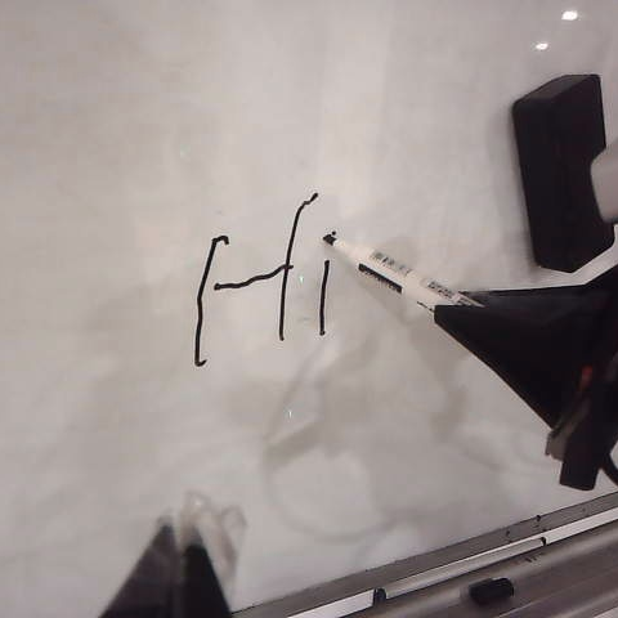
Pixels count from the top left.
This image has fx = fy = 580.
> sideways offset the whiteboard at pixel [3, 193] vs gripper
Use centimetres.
9.7 cm to the left
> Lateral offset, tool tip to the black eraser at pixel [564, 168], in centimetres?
21.8 cm to the right
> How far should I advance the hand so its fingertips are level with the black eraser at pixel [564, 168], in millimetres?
309 mm
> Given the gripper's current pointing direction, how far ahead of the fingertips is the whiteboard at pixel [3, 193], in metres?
0.195 m
